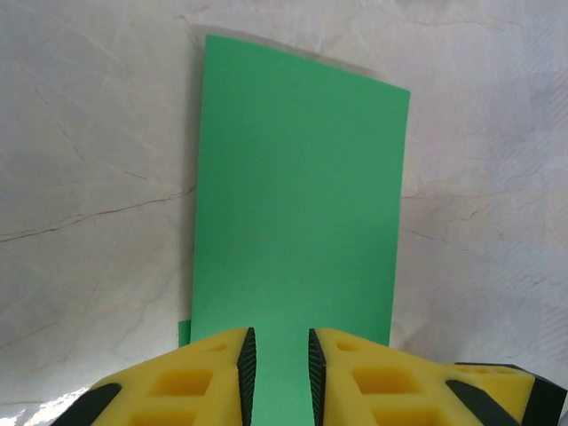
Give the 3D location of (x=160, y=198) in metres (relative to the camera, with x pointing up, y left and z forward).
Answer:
(0.005, 0.040, 0.117)

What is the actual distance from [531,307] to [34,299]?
38.0 cm

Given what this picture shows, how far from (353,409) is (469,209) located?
22.2 cm

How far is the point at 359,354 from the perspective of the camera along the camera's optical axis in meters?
0.072

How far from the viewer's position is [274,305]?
0.135 meters

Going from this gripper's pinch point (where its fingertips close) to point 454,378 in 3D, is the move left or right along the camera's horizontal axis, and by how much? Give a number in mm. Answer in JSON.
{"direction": "right", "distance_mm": 31}

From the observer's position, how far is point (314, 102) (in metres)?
0.138

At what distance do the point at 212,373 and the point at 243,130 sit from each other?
0.083m

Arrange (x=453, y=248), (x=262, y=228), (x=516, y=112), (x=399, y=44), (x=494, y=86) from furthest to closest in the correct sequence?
(x=516, y=112) → (x=494, y=86) → (x=453, y=248) → (x=399, y=44) → (x=262, y=228)

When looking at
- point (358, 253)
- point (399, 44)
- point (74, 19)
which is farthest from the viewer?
point (399, 44)

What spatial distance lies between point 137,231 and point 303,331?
7.7 centimetres

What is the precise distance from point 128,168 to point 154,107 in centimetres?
2.2

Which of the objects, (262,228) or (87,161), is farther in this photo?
(262,228)

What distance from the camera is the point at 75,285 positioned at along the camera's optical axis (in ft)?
0.340

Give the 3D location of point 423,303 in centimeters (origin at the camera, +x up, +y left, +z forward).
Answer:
(-5.5, -8.9, 21.3)

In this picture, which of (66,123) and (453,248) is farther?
(453,248)

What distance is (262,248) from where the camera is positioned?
5.16 inches

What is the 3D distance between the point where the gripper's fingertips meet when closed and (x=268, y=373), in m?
0.051

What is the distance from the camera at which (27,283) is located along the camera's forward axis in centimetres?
9.7

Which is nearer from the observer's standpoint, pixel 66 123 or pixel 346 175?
pixel 66 123

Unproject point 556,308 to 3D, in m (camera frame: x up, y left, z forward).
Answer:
(-0.098, -0.289, 0.359)

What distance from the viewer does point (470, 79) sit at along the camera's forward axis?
231 millimetres

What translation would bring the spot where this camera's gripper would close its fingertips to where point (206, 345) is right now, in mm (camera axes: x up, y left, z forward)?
(6, 17, -14)

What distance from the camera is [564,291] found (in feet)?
1.220

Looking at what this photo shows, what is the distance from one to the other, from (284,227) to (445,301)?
15.1cm

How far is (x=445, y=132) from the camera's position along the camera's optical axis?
0.710 ft

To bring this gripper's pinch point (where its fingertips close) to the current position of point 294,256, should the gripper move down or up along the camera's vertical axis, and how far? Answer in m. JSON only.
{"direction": "up", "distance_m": 0.018}
